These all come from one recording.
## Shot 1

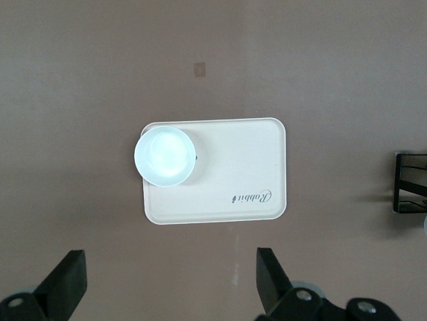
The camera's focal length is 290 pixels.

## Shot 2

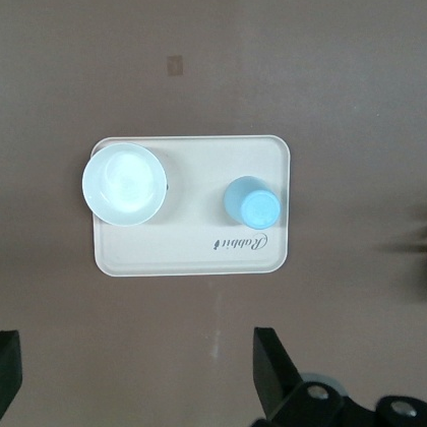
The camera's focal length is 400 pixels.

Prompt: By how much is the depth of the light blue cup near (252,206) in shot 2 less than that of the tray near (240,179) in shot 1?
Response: 8.5 centimetres

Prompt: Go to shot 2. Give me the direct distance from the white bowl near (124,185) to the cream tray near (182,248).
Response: 13.8 centimetres

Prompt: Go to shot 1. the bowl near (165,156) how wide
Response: 12.1 centimetres

